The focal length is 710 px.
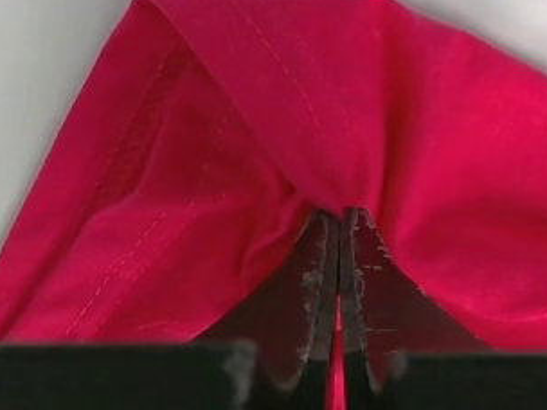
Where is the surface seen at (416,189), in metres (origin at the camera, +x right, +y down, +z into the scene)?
(0.033, -0.004, 0.159)

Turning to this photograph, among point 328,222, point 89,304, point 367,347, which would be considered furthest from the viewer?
point 89,304

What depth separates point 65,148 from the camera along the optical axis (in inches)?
6.29

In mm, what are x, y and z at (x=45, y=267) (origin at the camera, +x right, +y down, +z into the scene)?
(-52, 14, 169)

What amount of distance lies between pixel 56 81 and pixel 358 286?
91mm

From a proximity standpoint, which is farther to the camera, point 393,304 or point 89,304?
point 89,304

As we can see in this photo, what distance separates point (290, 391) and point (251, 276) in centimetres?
11.9

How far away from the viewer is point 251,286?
164 millimetres

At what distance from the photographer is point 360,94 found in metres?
0.152

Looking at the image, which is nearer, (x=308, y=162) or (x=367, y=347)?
(x=367, y=347)

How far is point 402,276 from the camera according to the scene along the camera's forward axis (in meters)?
0.104

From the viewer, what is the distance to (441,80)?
0.152m

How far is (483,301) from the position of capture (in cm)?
16.7

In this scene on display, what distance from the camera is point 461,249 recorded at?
0.166 metres

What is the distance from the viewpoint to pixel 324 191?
0.155m

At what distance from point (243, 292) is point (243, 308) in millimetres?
71

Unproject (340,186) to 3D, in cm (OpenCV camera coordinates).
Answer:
(1.5, -0.4, 15.5)

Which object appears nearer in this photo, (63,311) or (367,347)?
(367,347)

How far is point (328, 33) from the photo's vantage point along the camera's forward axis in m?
0.149

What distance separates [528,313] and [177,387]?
14.9 cm

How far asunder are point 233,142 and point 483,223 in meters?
0.063

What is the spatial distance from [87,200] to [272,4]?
0.061 metres

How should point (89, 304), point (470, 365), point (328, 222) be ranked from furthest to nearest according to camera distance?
point (89, 304)
point (328, 222)
point (470, 365)
